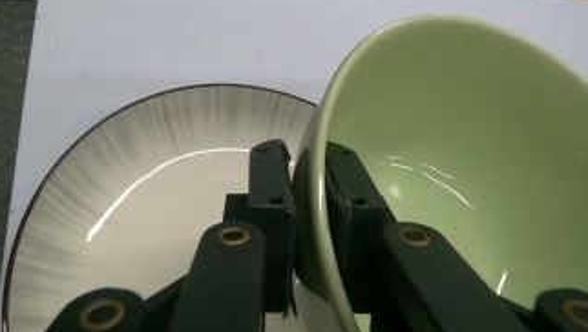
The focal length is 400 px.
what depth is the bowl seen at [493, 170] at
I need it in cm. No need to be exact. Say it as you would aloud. Seventeen centimetres.
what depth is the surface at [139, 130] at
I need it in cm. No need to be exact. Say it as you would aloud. Eighteen centimetres.
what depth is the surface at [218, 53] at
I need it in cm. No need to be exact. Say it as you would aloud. Twenty-five centimetres.
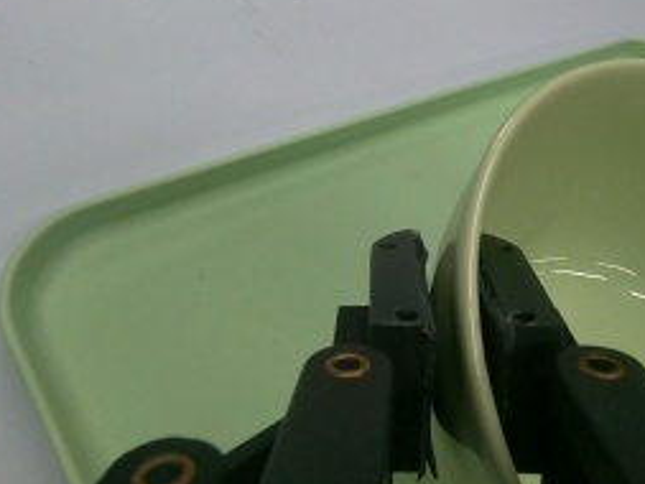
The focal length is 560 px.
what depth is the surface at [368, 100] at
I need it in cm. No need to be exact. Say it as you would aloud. Twenty-six centimetres.
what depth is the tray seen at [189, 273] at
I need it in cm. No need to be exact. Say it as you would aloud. Nineteen centimetres.
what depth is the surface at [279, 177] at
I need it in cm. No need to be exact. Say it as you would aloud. Twenty-two centimetres.
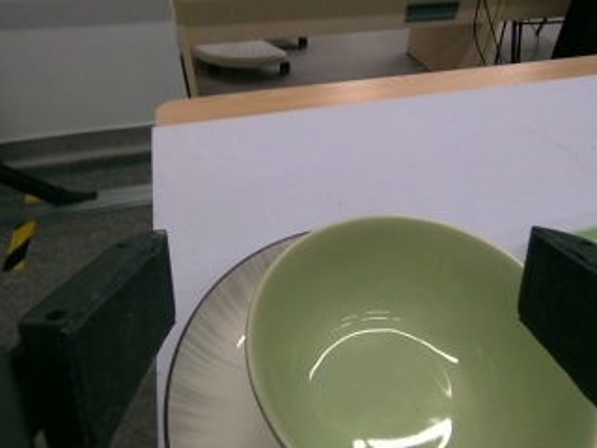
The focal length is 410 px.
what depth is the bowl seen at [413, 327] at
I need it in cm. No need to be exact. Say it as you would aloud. Twenty-one centimetres.
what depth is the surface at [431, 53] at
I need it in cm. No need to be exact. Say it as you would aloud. One hundred eighty-one centimetres.
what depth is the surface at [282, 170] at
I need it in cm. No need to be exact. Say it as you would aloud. Thirty-three centimetres.
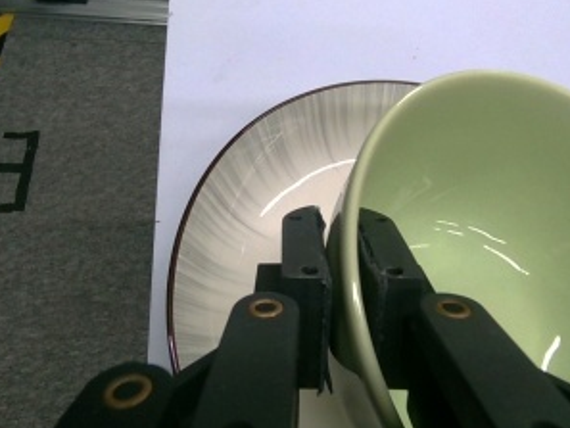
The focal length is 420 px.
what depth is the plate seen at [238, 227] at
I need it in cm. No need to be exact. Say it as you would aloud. Fifteen centimetres.
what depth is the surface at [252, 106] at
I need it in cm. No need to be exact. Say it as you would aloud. Twenty centimetres.
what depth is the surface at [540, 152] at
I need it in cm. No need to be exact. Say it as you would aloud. Fourteen centimetres.
